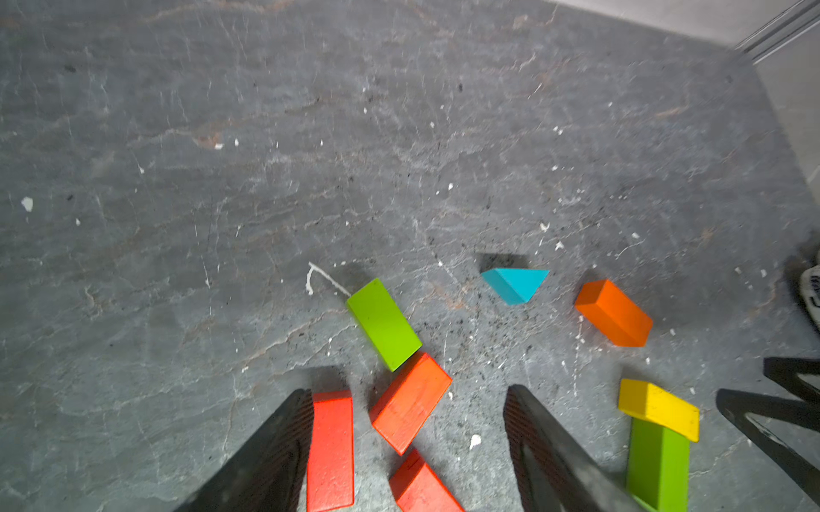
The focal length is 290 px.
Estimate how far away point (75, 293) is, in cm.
20.0
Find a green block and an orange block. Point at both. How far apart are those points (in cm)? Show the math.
Green block: pixel (394, 338), depth ~ 21.5 cm
Orange block: pixel (604, 304), depth ~ 27.0 cm
Gap in the image plane ~ 19.6 cm
Depth gap = 27.0 - 21.5 = 5.5 cm
Straight-line distance = sqrt(gap in the image plane**2 + depth gap**2) = sqrt(19.6**2 + 5.5**2) = 20.4 cm
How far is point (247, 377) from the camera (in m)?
0.211
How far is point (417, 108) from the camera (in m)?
0.313
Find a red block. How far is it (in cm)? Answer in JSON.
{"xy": [420, 491], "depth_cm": 19.3}
